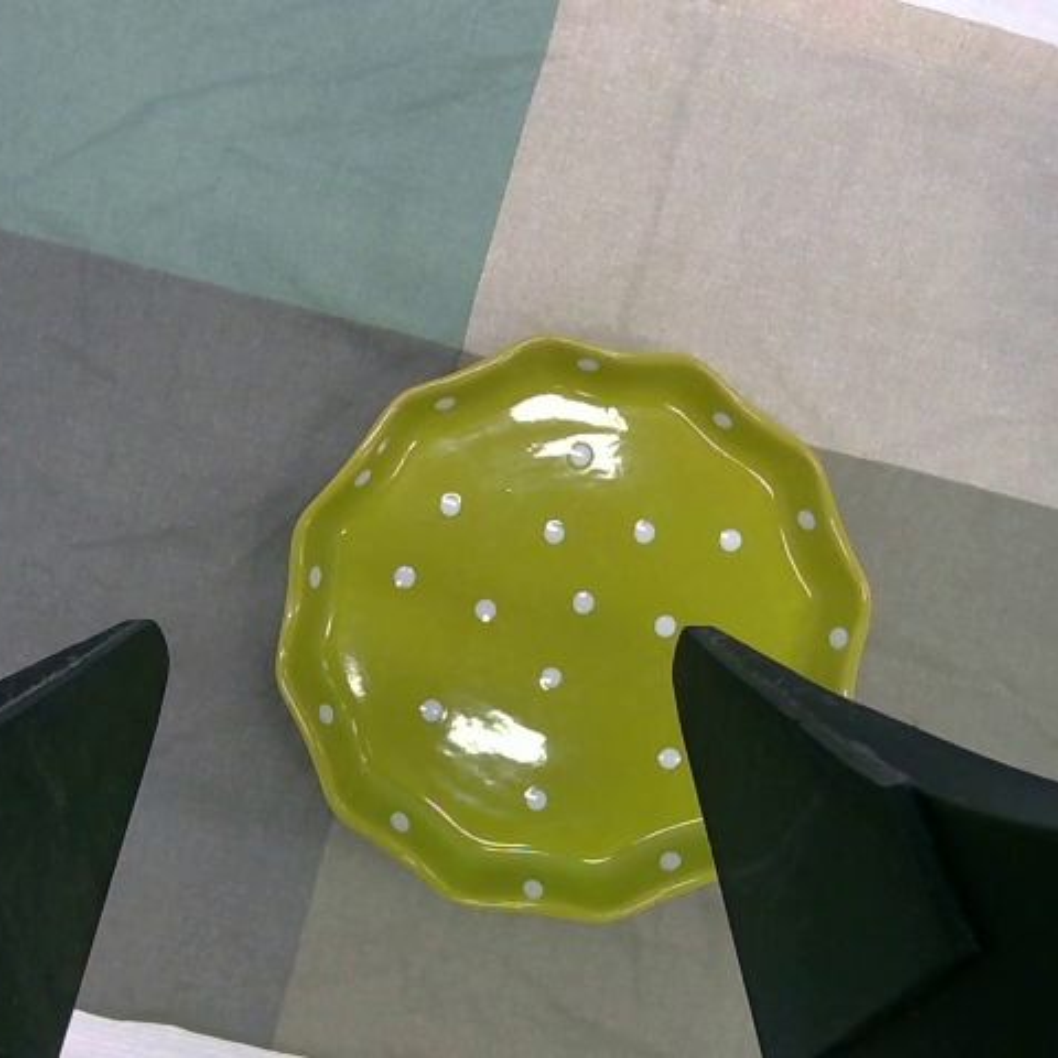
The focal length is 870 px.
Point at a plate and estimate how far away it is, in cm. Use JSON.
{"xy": [556, 505], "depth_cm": 29.1}
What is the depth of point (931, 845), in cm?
7.1
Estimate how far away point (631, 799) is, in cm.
29.9
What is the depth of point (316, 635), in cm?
28.7
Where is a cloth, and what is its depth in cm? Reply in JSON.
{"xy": [144, 252], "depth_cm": 28.5}
